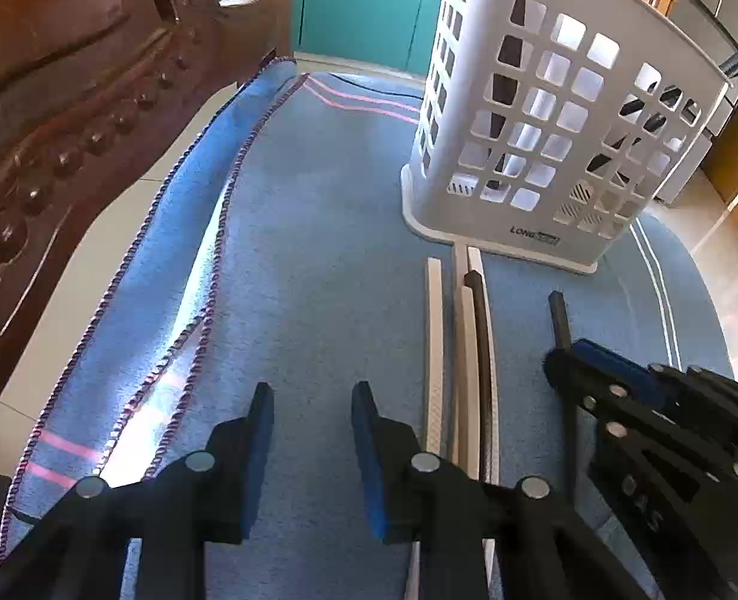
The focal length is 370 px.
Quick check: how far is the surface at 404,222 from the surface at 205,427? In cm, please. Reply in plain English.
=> My estimate is 13.6 cm.
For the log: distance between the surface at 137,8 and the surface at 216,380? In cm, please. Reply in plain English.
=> ~13.5 cm
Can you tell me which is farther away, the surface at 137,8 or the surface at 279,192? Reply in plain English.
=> The surface at 279,192, it's more distant.
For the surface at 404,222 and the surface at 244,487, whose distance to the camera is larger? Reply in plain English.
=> The surface at 404,222, it's more distant.
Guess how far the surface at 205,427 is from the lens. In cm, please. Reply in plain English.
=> Roughly 11.1 cm from the viewpoint.
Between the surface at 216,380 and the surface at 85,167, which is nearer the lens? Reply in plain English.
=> That would be the surface at 85,167.
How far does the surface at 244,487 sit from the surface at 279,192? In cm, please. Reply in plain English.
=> The distance is about 13.7 cm.
